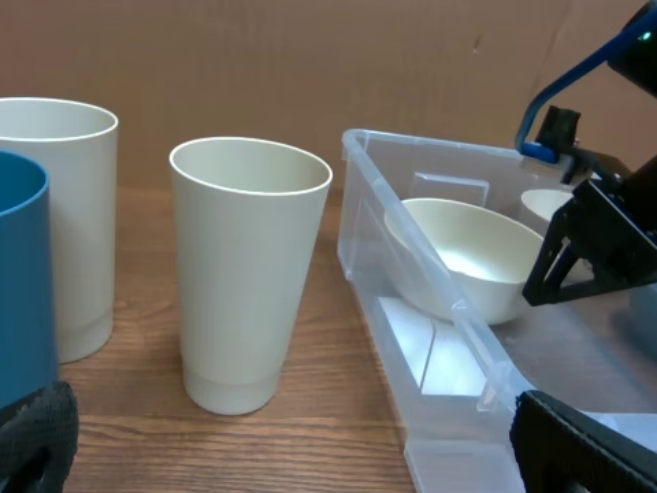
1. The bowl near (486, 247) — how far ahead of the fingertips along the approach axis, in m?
Approx. 0.363 m.
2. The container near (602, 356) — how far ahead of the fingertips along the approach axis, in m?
Approx. 0.254 m.
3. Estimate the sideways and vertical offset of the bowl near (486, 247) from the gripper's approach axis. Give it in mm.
Right: 204 mm, down: 139 mm.
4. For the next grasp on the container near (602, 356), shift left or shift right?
Right.
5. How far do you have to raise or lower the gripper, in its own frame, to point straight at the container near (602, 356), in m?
Down: 0.200 m.
